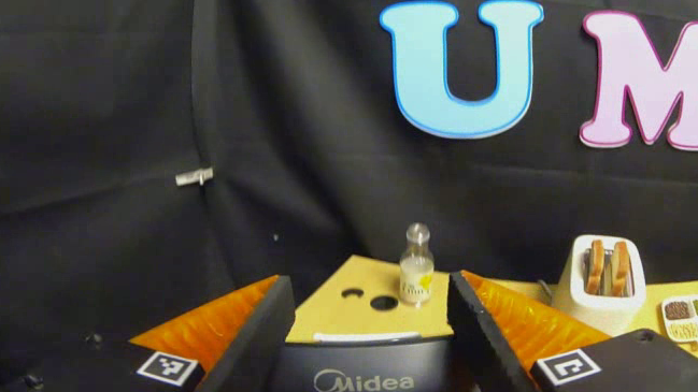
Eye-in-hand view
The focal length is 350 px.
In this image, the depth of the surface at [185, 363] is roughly 0.08 meters.
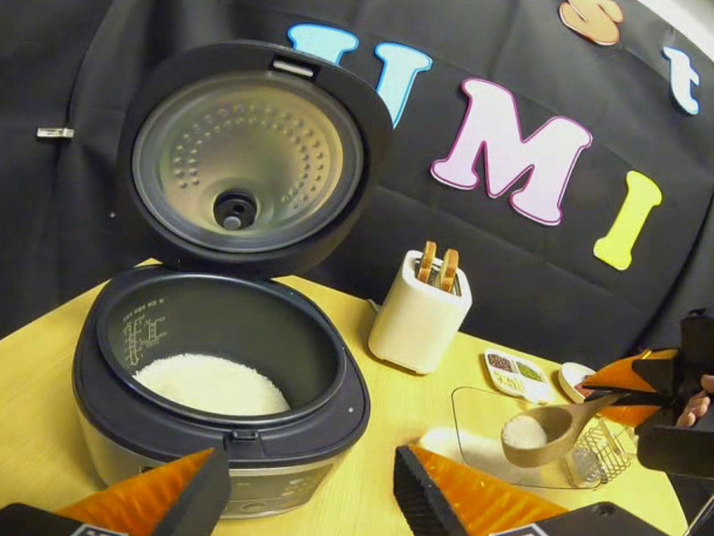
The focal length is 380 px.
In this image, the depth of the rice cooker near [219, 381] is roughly 0.35 meters.
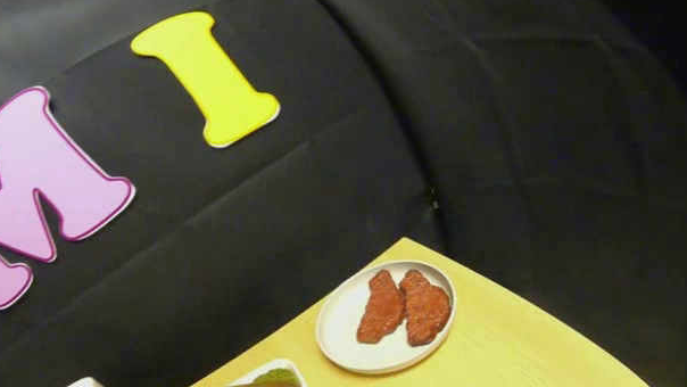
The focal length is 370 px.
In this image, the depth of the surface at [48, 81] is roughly 0.45 meters.
